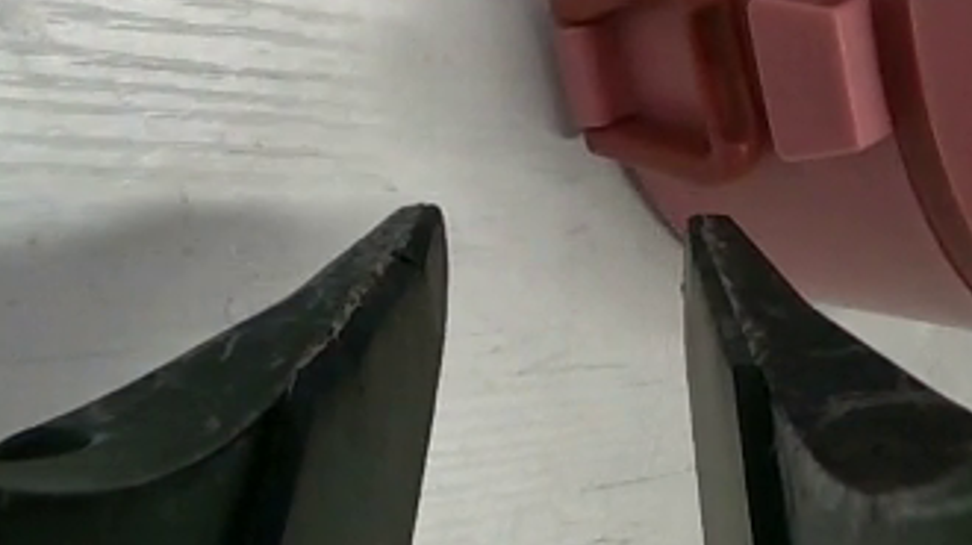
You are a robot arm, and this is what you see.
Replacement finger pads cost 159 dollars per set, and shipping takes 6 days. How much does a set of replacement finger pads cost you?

A set of replacement finger pads costs 159 dollars.

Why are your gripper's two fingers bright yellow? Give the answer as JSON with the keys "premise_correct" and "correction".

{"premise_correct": false, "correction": "The fingers are not bright yellow; they are dark, close to black, with paler inner faces."}

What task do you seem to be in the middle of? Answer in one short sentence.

I seem to be reaching with an open gripper near a pinkish-red object, perhaps to grasp it.

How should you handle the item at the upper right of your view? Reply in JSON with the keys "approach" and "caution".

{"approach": "move the open jaws so a graspable part sits between them, then close slowly", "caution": "avoid bumping the raised parts on its side with a jaw tip"}

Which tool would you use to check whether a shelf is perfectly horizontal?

A spirit level

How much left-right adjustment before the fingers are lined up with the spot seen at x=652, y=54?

To line the gripper up with the spot seen at x=652, y=54, it needs to move 0.013 meters right.

